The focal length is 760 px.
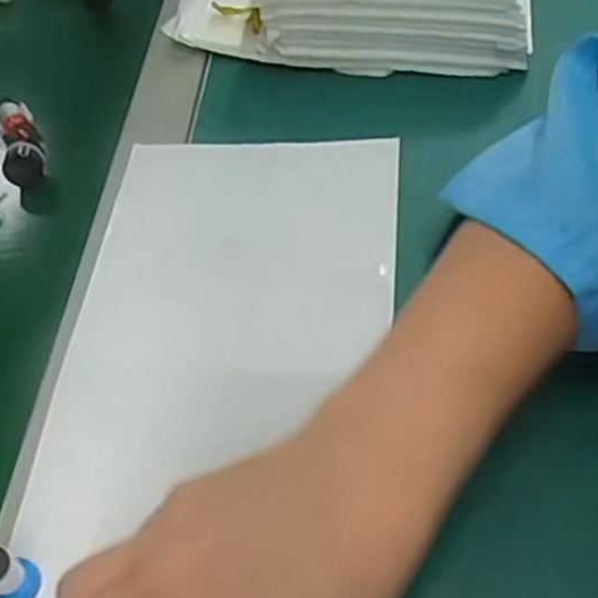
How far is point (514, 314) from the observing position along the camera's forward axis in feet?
0.87

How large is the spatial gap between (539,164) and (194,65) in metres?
0.25

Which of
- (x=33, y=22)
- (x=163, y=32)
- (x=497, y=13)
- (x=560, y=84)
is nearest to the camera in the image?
(x=560, y=84)

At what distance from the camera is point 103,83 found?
0.57 meters

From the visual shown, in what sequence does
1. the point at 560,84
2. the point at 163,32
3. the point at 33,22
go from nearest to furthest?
1. the point at 560,84
2. the point at 163,32
3. the point at 33,22

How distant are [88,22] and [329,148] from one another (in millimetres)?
243

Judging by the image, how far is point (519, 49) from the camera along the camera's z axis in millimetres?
440

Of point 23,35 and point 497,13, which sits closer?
point 497,13

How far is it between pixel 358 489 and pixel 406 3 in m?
0.30

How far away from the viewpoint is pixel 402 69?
45.4 cm

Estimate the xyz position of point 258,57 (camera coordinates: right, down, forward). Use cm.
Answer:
(-2.4, -14.4, 46.1)

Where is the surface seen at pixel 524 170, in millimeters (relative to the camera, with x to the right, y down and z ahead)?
(86, -49, 295)

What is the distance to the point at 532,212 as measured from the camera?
0.28 metres

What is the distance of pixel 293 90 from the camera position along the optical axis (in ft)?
1.52

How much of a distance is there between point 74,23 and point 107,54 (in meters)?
0.03

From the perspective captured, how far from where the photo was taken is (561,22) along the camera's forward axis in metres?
0.57

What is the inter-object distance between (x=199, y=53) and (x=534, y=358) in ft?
1.01

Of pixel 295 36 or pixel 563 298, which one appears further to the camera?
pixel 295 36

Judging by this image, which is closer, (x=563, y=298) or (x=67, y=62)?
(x=563, y=298)

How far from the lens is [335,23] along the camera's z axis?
0.44 metres

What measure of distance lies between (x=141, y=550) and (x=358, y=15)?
324mm

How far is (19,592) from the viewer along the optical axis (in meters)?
0.29

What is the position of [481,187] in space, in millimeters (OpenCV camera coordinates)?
(73, -44, 308)
